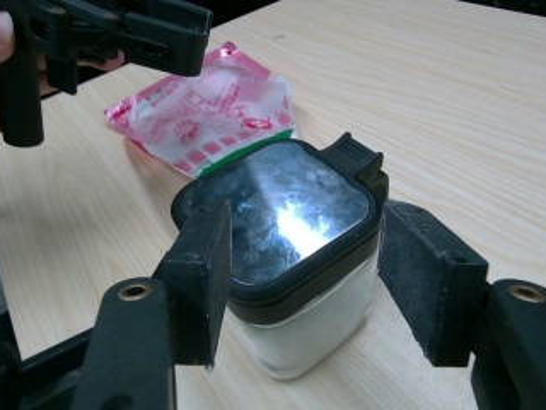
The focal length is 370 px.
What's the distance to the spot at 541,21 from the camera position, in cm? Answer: Roughly 42.4 centimeters.
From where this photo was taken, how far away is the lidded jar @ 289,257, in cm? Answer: Roughly 14.1 centimeters.
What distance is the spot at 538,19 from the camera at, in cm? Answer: Roughly 42.7 centimeters.
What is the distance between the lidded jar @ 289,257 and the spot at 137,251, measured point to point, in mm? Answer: Roughly 162 millimeters.
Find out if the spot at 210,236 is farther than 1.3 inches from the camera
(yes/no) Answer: Yes.
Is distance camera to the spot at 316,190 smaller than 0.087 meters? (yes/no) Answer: No.
